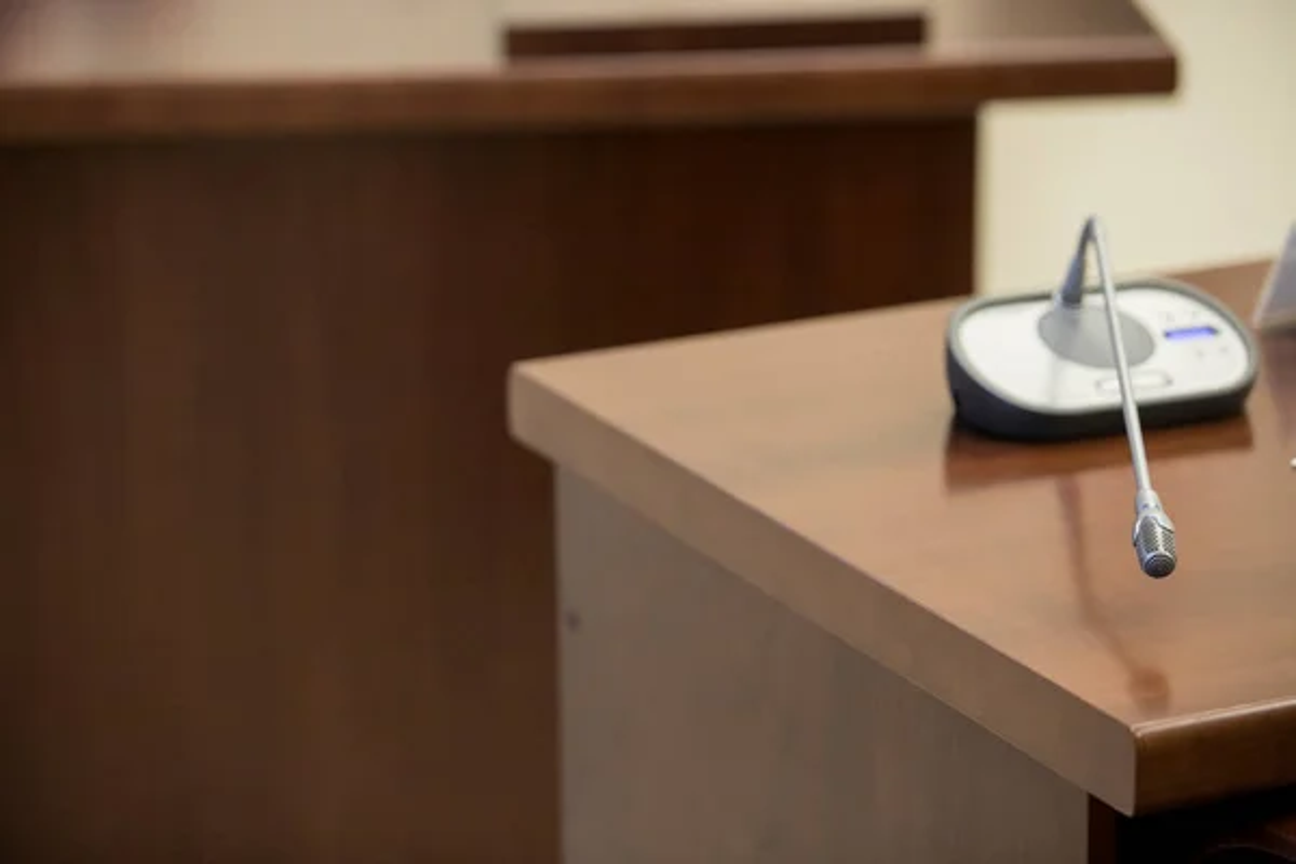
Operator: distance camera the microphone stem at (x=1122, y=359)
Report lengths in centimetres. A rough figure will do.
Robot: 207 centimetres.
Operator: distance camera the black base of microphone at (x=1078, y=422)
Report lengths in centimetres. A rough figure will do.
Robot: 208 centimetres.
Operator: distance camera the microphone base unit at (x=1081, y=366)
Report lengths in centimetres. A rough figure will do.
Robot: 212 centimetres.
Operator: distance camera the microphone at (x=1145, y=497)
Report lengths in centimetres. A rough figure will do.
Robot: 187 centimetres.
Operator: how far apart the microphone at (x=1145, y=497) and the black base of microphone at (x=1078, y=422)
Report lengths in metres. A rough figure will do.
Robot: 0.21 metres.
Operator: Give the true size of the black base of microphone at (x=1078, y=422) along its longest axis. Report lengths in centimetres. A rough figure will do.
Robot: 19 centimetres.
